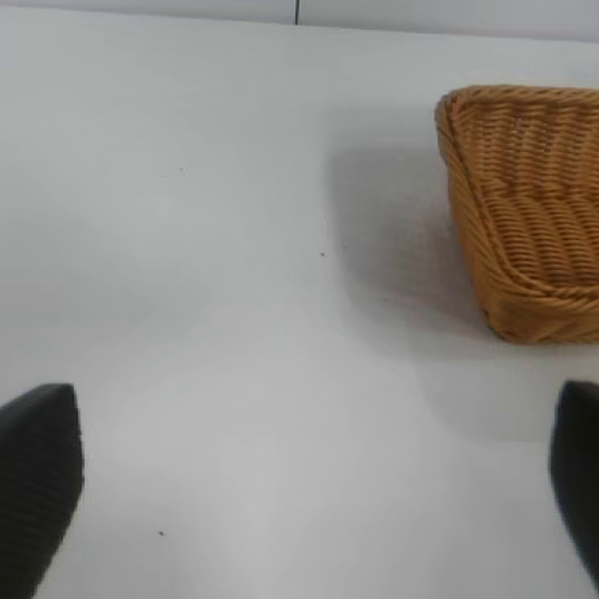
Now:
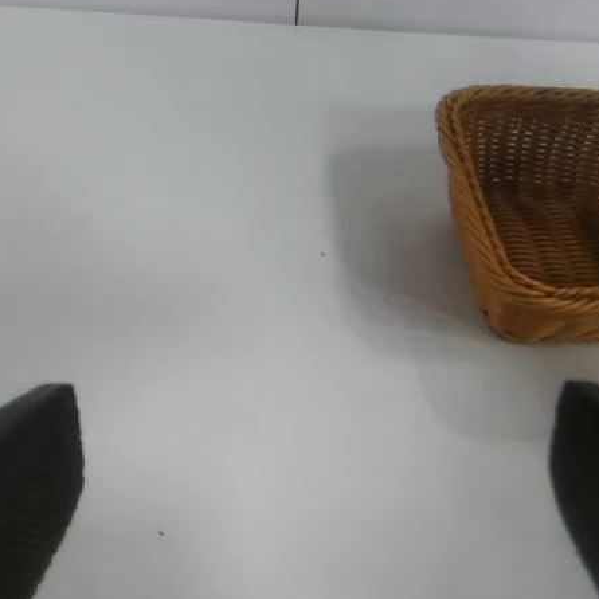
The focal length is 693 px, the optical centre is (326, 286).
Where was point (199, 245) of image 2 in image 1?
[198, 245]
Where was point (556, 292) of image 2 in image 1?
[556, 291]
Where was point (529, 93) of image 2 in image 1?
[529, 93]
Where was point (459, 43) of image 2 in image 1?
[458, 43]
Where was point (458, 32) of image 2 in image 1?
[457, 32]
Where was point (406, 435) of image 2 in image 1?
[406, 435]
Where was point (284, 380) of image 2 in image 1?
[283, 381]
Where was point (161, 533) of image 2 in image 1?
[161, 533]
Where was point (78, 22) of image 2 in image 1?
[77, 22]
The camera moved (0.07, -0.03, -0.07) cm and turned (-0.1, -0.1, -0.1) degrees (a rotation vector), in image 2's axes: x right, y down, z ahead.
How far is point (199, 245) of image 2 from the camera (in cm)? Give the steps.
Same point in image 1: (198, 245)
Lens distortion: small
Without the rotation = (198, 245) rotated by (0.1, 0.1, 0.1) degrees = (199, 244)
Parallax in y = 244 - 245 = -1 px, too small to triangulate
Depth: about 48.7 cm
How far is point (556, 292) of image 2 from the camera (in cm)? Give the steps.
Same point in image 1: (556, 291)
Lens distortion: small
Without the rotation = (556, 291) rotated by (0.1, 0.1, 0.1) degrees = (557, 290)
Parallax in y = 290 - 292 = -2 px, too small to triangulate
Depth: about 37.1 cm
